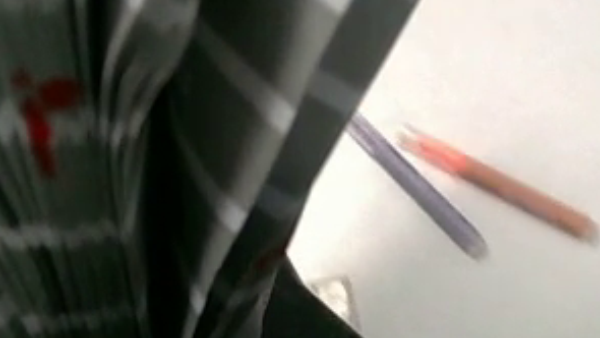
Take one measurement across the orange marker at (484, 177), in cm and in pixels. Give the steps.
Actual size ≈ 12.0 cm
Opposite edges: (401, 135), (599, 235)
Size in pixels = √((599 − 401)² + (235 − 135)²) = 222 px
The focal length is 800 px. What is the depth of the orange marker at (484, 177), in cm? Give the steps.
Distance from the camera = focal length × actual size / size in pixels = 800 × 12.0 / 222 = 43.2 cm
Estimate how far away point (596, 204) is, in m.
0.444
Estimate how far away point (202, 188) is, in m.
0.063
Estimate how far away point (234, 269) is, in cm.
6.7
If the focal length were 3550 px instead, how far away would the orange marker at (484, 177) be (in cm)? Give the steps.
Distance from the camera = focal length × actual size / size in pixels = 3550 × 12.0 / 222 = 191.9 cm
